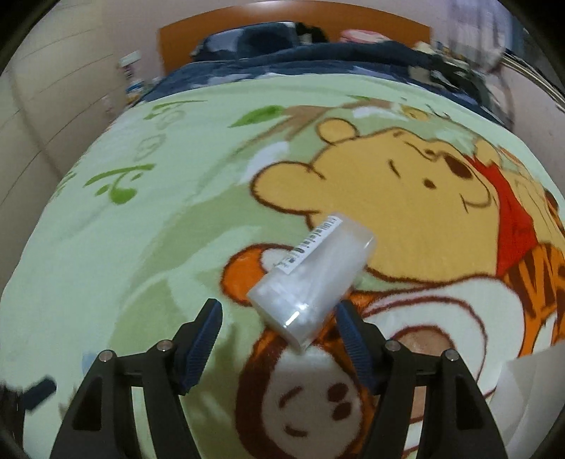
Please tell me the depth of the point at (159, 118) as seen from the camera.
around 42.3 centimeters
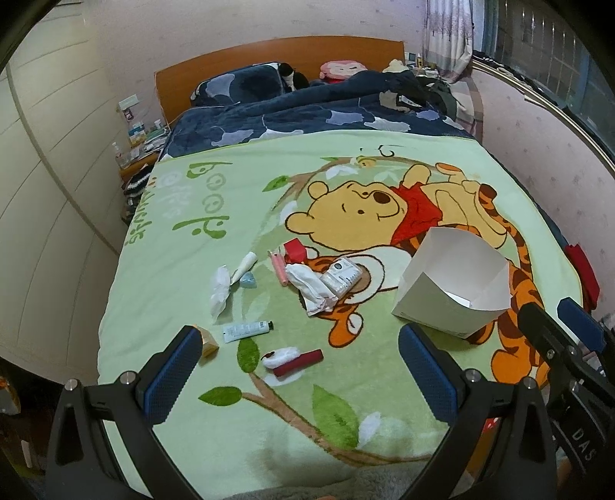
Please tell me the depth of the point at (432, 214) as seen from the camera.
around 63.9 centimeters
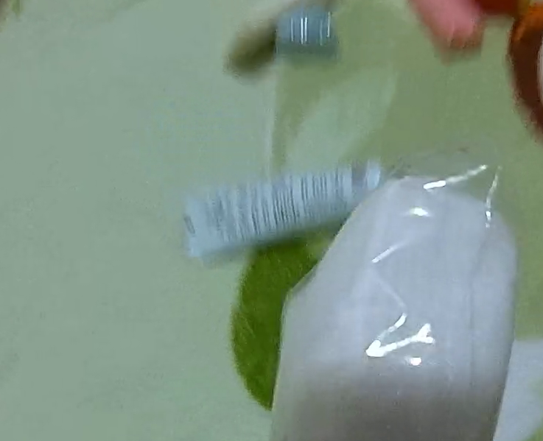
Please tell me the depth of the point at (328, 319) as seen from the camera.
around 6.4 centimeters
